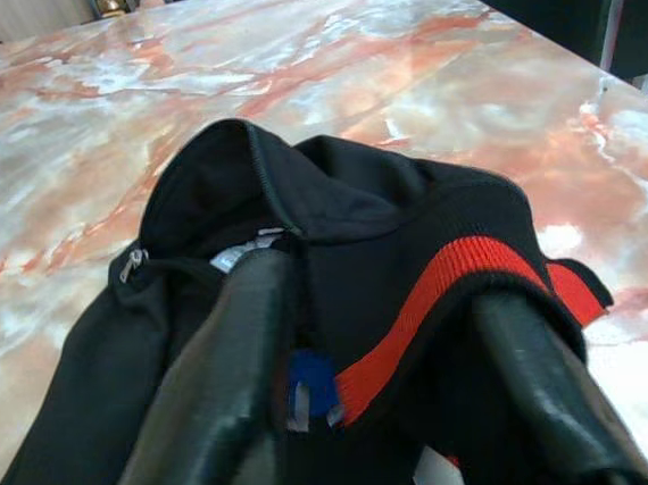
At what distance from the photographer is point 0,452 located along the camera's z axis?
20.0 centimetres

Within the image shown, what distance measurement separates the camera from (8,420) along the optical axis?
212 millimetres

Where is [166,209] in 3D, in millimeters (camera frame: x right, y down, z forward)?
(-70, -15, 208)

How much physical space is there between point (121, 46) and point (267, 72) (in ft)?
0.925

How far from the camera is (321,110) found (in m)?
0.374

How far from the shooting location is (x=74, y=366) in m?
0.193

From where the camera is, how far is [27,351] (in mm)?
240

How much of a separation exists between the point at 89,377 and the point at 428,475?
13.5 cm

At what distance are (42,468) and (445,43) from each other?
1.428ft

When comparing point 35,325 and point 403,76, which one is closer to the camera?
point 35,325

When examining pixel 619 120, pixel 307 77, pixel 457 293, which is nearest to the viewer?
pixel 457 293

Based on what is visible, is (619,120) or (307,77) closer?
(619,120)

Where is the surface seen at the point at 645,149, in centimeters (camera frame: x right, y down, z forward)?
(18.8, -5.5, 26.7)

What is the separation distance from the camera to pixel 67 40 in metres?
0.691

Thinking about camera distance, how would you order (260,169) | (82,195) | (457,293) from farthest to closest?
(82,195) → (260,169) → (457,293)

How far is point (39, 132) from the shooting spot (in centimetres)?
44.9

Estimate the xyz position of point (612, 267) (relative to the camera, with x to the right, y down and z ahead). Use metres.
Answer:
(0.133, 0.012, 0.211)

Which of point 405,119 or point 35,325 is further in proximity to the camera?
point 405,119

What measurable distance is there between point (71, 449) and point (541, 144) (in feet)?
0.957

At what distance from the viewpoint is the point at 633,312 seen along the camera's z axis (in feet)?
0.630

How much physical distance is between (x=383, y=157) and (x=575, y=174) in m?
0.126

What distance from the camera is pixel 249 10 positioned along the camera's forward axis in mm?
630

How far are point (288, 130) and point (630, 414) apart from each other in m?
0.282
